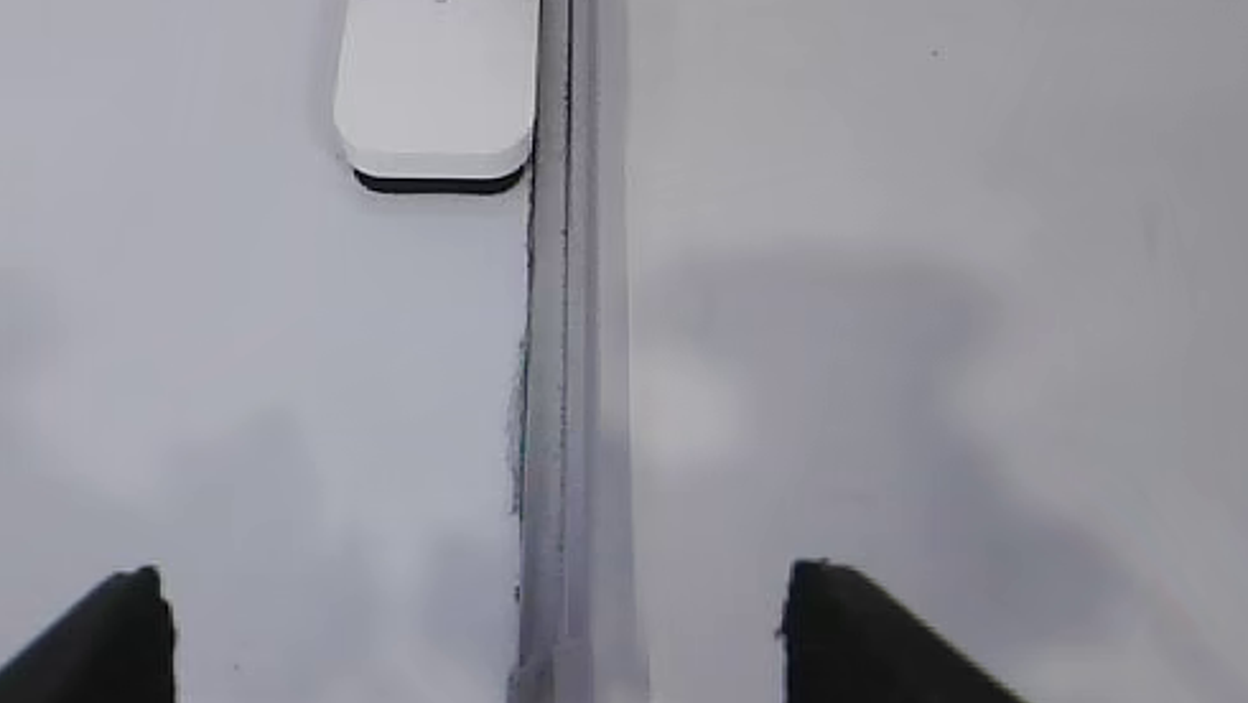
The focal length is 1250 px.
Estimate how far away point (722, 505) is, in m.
0.336
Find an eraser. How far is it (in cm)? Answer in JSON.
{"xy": [441, 36], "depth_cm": 41.1}
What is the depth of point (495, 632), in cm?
31.3
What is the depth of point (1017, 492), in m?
0.337
